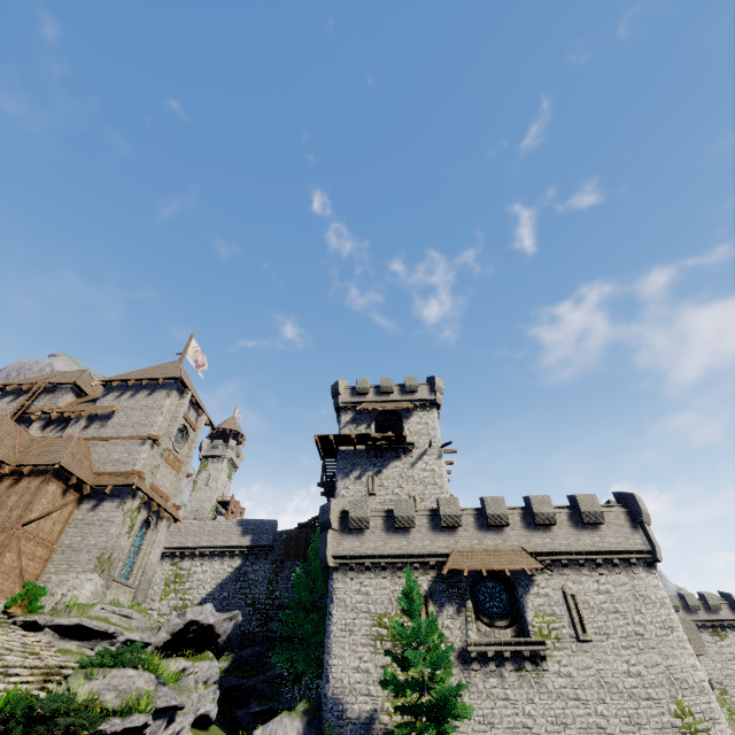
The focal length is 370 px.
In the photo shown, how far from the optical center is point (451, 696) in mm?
15336

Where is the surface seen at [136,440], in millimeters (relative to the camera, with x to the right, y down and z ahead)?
(-16687, 5259, 26500)

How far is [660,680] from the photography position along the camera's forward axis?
18750mm

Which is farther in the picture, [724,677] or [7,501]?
[724,677]

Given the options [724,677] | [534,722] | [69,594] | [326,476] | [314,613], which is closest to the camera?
[534,722]

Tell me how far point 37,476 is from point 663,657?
1420 inches

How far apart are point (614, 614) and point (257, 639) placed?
27.6m

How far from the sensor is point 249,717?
2478cm

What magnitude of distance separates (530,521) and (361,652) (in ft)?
42.1

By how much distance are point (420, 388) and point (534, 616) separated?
21.6 m

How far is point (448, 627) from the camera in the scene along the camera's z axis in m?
20.7

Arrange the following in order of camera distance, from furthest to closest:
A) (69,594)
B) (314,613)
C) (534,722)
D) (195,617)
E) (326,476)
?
(326,476), (314,613), (195,617), (69,594), (534,722)

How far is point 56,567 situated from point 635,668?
105 feet

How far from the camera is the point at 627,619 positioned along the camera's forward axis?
807 inches

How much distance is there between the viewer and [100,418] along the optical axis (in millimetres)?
28016

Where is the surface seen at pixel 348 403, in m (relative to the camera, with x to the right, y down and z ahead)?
(-1.95, 3.73, 37.84)

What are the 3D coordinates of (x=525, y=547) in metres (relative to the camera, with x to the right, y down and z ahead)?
(9.84, 11.19, 22.89)

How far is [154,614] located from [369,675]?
24.4m

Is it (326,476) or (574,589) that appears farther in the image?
(326,476)

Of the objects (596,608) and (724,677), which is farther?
(724,677)

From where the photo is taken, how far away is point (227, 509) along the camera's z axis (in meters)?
67.3

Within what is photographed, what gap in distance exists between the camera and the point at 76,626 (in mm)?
18078

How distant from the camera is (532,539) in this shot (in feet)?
76.1
